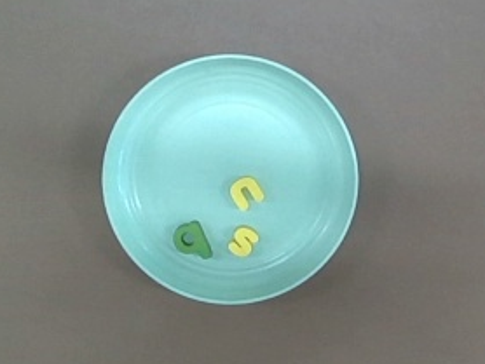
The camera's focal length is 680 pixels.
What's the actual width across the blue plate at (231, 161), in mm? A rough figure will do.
198 mm
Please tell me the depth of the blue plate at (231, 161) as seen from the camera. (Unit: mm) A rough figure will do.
545 mm
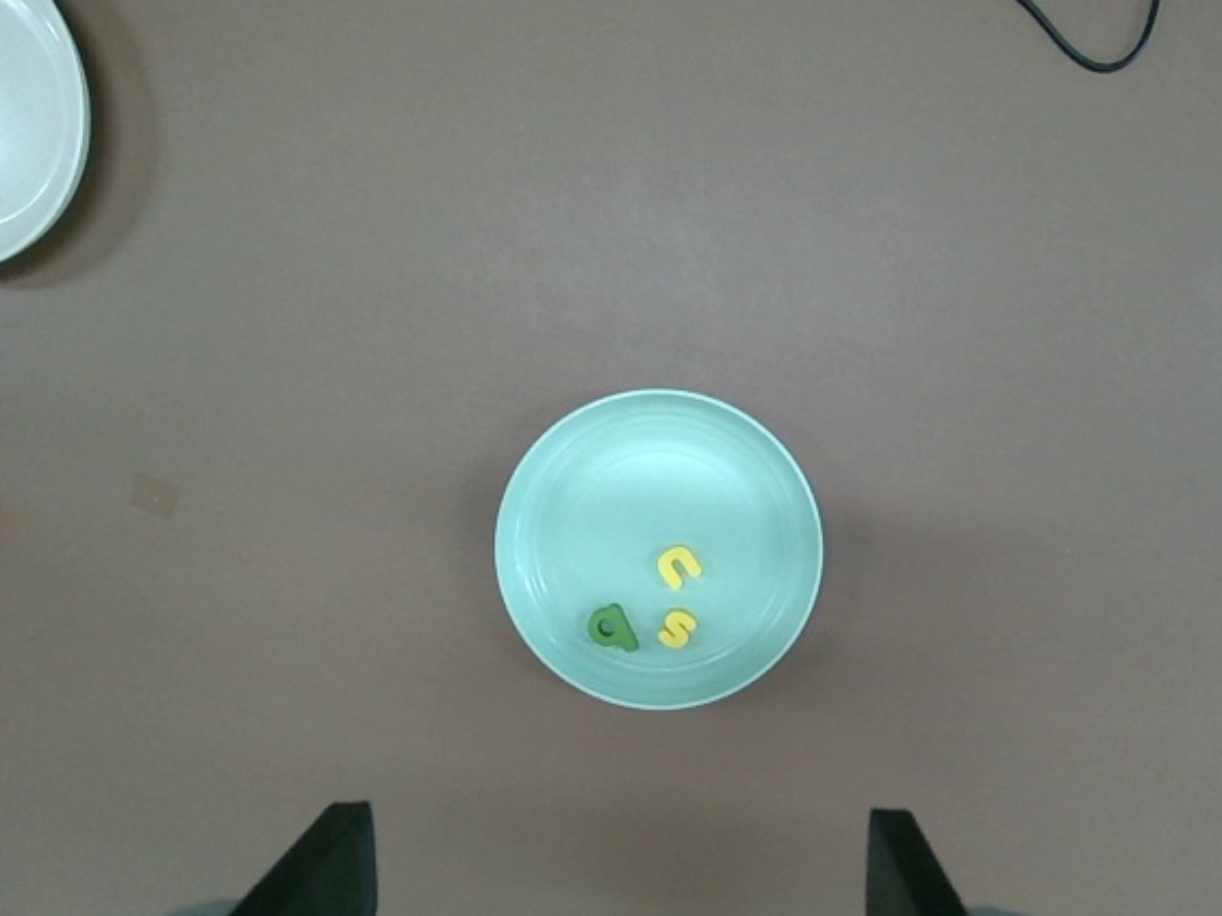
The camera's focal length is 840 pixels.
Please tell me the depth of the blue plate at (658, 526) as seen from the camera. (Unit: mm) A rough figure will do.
527 mm
